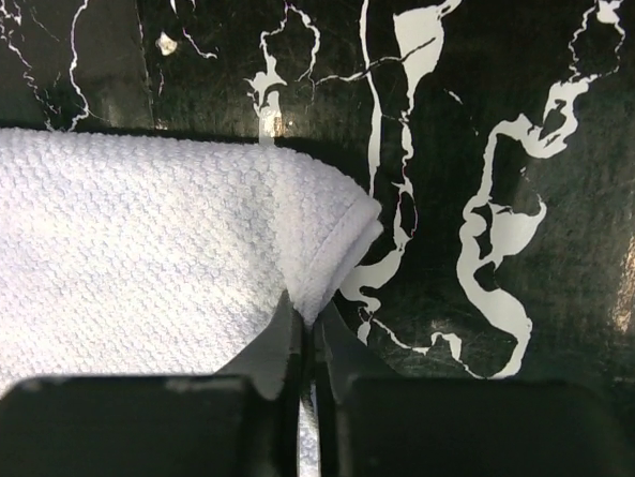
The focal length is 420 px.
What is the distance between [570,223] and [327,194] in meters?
0.072

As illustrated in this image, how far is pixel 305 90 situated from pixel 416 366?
4.03 inches

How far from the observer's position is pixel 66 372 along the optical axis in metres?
0.177

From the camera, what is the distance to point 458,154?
0.125 m

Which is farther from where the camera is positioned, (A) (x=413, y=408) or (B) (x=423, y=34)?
(B) (x=423, y=34)

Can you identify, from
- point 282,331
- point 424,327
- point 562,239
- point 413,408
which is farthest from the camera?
point 424,327

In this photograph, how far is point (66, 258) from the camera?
0.159 metres

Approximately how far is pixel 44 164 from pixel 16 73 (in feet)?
0.131

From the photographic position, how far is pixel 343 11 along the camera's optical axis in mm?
120

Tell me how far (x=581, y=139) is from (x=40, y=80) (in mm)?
182

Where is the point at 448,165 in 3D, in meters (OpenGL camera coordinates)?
(0.039, 0.022, -0.127)

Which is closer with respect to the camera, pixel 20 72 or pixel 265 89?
pixel 265 89

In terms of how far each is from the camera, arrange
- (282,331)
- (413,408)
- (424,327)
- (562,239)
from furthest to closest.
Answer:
(424,327)
(562,239)
(282,331)
(413,408)

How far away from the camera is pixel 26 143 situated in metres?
0.148

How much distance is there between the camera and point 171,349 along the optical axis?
163 mm

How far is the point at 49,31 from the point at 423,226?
145 millimetres

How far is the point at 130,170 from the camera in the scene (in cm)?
14.1

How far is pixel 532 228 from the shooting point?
0.126 meters

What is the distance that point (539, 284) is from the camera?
131 millimetres

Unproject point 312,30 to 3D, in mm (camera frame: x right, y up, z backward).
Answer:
(-2, 61, -124)

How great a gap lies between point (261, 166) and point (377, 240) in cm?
4.5

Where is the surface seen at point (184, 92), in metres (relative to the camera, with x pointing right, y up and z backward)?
(-0.044, 0.049, -0.140)

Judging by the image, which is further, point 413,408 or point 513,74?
point 513,74
